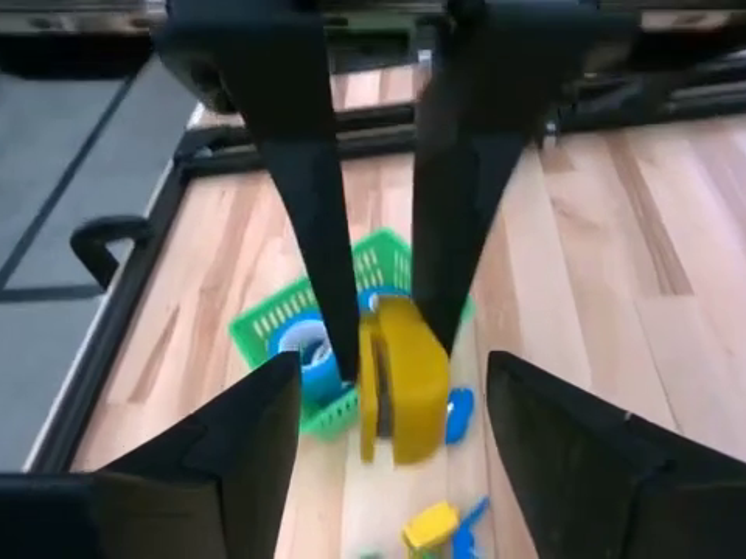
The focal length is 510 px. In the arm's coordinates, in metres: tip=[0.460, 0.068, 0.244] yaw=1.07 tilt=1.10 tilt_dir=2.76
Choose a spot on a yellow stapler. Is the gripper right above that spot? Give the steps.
Yellow stapler: at (401, 351)
Where the gripper would land: (397, 372)
Gap right in the picture ≈ 0.002 m
Gap up in the picture ≈ -0.004 m
Picture right, in the arm's axes = (cos(yaw), sin(yaw)) = (cos(1.07), sin(1.07)) = (0.480, 0.877)
Picture up, in the arm's axes = (-sin(yaw), cos(yaw)) = (-0.877, 0.480)
Move = gap right × picture right + gap up × picture up = 0.002 × (0.480, 0.877) + (-0.004) × (-0.877, 0.480) = (0.004, 0.000) m
Goal = tip + move = (0.460, 0.068) + (0.004, 0.000) = (0.464, 0.068) m
Distance to move = √(0.004² + 0.000²) = 0.004 m
Lined up (within 0.02 m)? 0.004 < 0.02, so yes
